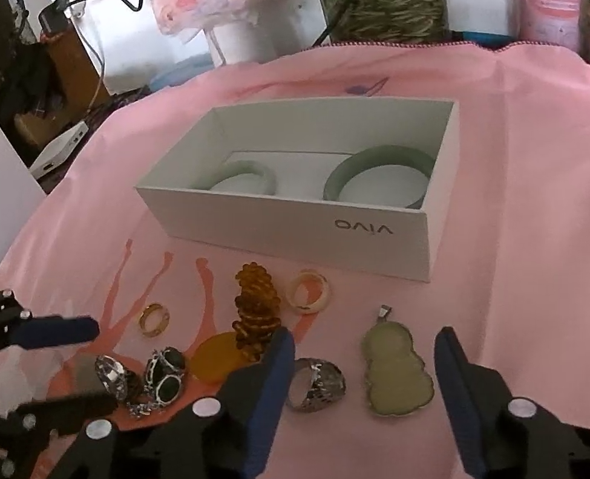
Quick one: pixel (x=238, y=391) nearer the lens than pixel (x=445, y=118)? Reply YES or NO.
YES

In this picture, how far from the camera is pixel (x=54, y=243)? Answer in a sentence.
The camera is separated from pixel (x=54, y=243) by 0.328 meters.

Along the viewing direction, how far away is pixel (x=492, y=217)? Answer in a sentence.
Seen from the camera, pixel (x=492, y=217) lies at a depth of 0.178 meters.

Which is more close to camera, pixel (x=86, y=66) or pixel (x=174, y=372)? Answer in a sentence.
Pixel (x=86, y=66) and pixel (x=174, y=372) differ in depth, and the closer of them is pixel (x=174, y=372).

